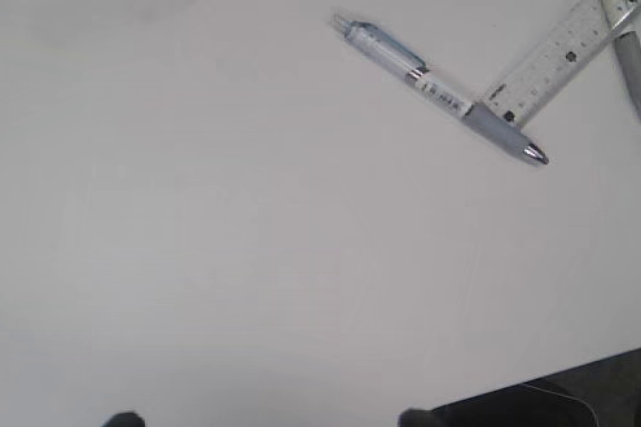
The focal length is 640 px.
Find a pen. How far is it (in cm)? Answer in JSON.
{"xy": [363, 35], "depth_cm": 36.7}
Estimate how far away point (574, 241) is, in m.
0.38
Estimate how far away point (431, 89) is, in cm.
36.8
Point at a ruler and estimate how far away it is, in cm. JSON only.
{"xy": [592, 22], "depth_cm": 37.8}
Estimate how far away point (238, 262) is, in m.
0.36
